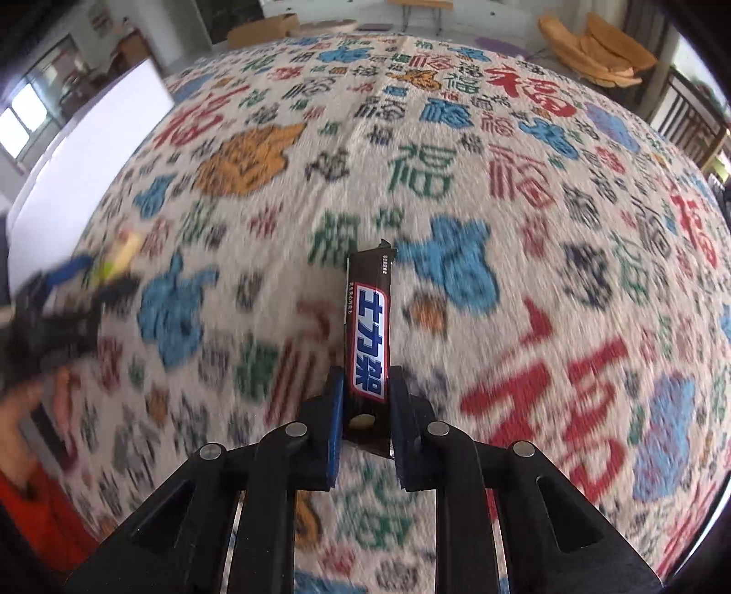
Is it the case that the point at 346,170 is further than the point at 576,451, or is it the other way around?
the point at 346,170

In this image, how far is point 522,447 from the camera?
2.40 inches

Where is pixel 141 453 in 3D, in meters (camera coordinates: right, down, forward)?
(-0.143, 0.098, 0.121)

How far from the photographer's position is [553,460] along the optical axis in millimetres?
103

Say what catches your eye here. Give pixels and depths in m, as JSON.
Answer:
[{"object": "brown chocolate bar", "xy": [369, 329], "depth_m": 0.115}]

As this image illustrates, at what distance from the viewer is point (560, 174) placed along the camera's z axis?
0.536 ft

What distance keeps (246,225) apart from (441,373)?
0.15 metres

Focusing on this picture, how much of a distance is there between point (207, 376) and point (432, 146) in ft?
0.69

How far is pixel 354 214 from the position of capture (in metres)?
0.16

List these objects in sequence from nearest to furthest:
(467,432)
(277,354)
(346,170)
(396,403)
(396,403) → (467,432) → (277,354) → (346,170)

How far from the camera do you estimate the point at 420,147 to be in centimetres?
18.0

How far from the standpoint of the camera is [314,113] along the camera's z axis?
0.684ft

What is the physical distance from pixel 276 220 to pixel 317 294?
6.0 centimetres

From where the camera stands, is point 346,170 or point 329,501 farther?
point 346,170

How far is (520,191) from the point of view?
160 millimetres

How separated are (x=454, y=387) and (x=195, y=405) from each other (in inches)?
5.43

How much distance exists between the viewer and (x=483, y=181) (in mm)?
165

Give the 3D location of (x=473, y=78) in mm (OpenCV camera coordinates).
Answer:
(123, -247, 220)
